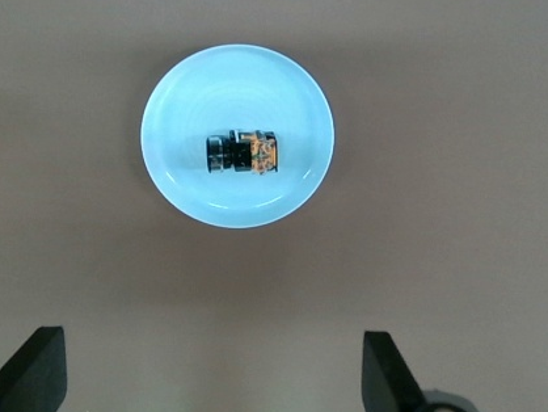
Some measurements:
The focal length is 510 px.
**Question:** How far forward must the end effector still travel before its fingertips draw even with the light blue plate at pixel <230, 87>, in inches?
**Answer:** 13.2

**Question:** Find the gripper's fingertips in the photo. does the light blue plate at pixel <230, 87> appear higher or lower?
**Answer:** higher

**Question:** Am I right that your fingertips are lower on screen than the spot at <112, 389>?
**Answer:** no

